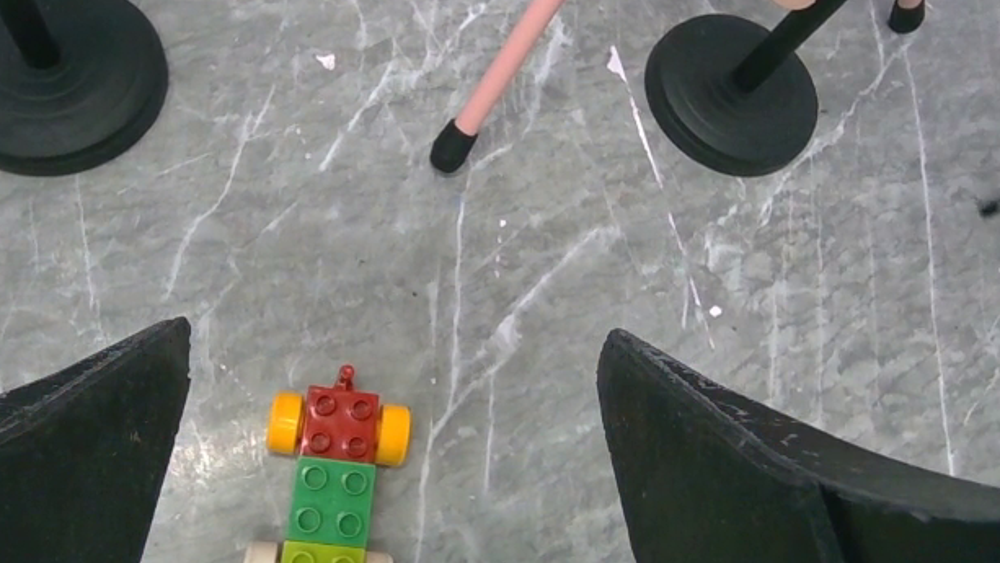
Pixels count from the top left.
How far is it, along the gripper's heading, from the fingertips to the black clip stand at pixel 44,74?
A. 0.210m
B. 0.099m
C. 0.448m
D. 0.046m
A
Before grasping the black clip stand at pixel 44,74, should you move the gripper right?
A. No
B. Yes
A
